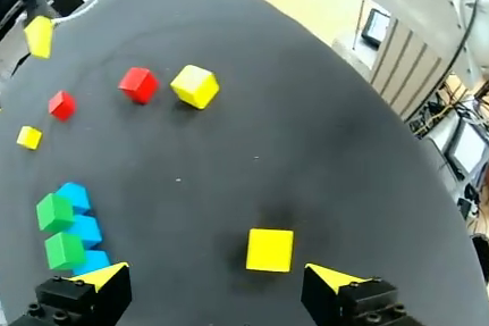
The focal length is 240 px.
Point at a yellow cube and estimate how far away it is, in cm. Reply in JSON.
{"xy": [269, 250], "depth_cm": 16.4}
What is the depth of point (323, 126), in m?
0.206
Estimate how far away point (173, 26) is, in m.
0.302
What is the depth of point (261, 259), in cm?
16.4
